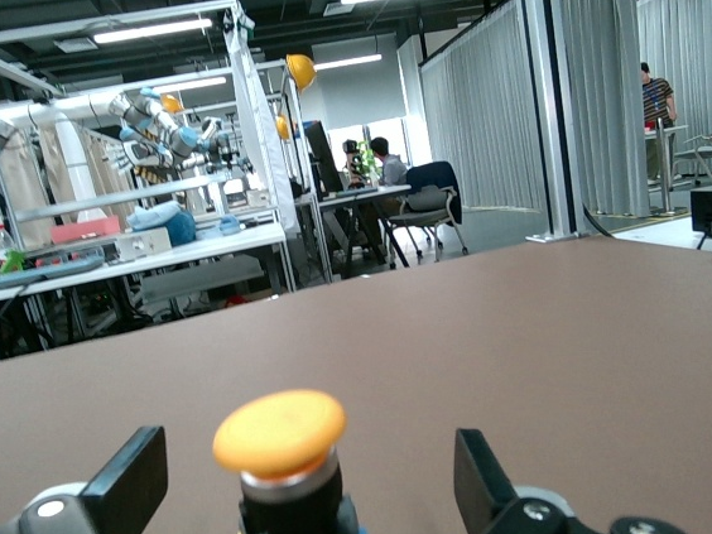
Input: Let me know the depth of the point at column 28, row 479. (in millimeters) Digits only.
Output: 287
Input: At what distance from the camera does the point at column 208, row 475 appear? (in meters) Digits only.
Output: 0.26
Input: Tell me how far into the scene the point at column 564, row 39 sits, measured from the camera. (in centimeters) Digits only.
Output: 63
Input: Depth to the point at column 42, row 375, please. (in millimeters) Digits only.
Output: 487
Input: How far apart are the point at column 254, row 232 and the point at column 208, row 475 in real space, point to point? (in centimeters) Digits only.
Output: 183
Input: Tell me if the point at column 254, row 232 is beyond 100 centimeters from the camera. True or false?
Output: True.
